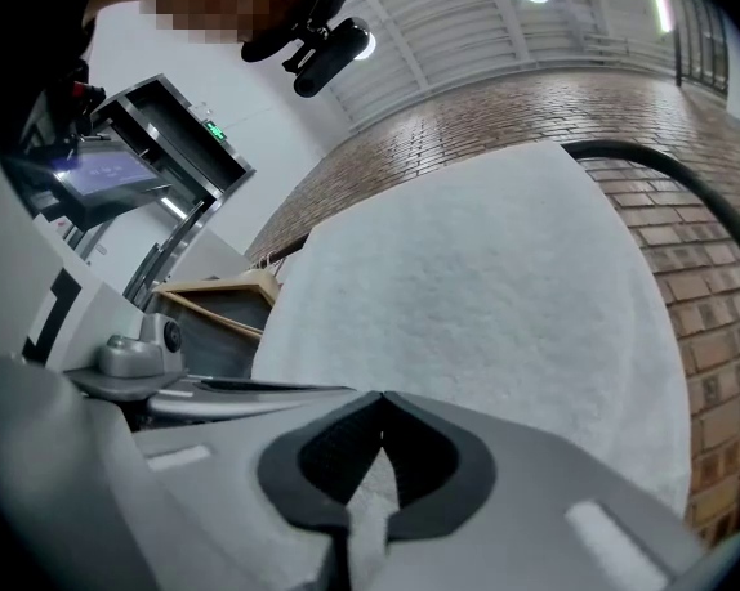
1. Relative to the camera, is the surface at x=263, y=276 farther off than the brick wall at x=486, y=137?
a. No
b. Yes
a. No
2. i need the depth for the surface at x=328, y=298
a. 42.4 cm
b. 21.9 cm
b. 21.9 cm
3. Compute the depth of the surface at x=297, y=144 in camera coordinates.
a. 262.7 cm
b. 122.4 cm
a. 262.7 cm
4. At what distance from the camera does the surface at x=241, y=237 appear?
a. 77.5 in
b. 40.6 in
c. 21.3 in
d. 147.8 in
a. 77.5 in
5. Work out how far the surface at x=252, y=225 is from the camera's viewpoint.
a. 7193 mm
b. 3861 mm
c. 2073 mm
c. 2073 mm
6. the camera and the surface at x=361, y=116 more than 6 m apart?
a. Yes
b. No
b. No
